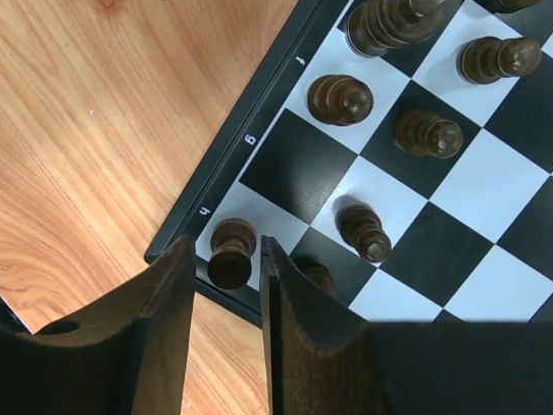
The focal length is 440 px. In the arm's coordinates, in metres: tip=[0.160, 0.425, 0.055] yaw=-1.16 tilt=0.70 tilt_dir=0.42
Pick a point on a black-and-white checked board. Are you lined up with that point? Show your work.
Black-and-white checked board: at (492, 183)
Where the gripper would land if lowered straight down: (227, 247)
Error right in the image ≈ 0.096 m
Error up in the image ≈ 0.019 m
Image right, in the arm's axes = (cos(yaw), sin(yaw)) = (cos(-1.16), sin(-1.16)) = (0.399, -0.917)
Image up, in the arm's axes = (-sin(yaw), cos(yaw)) = (0.917, 0.399)
Move = error right × image right + error up × image up = 0.096 × (0.399, -0.917) + 0.019 × (0.917, 0.399) = (0.056, -0.080) m
Goal = tip + move = (0.160, 0.425) + (0.056, -0.080) = (0.216, 0.345) m
Distance to move = √(0.056² + (-0.080)²) = 0.098 m
Lined up (within 0.02 m)? 0.098 ≥ 0.02, so no
